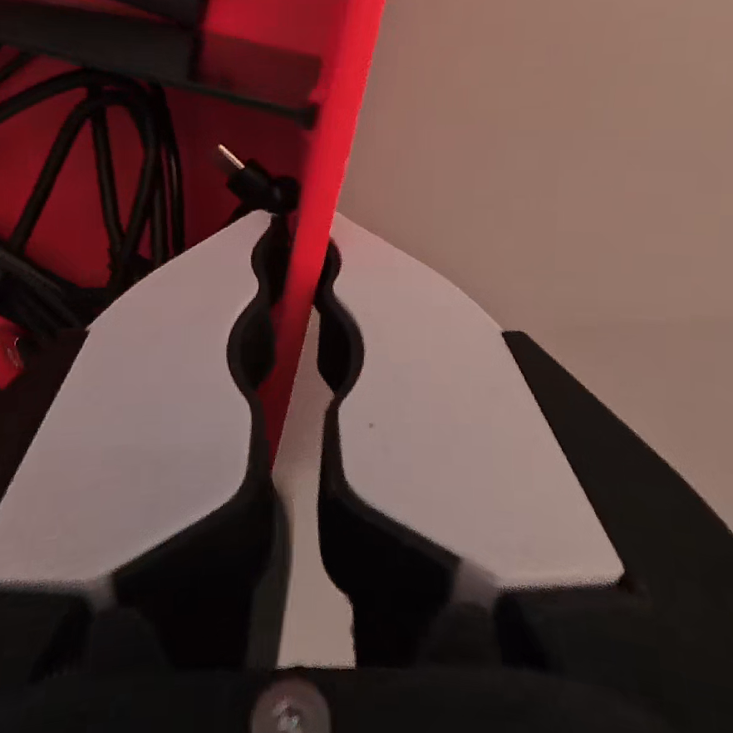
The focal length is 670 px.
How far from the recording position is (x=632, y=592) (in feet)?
0.232

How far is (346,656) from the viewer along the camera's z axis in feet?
1.024

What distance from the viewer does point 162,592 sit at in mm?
70

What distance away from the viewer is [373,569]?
76 mm

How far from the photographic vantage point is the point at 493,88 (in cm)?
18.5

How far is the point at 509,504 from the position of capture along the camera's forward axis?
77 millimetres

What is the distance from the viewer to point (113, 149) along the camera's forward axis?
0.629 ft

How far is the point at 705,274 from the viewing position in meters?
0.211
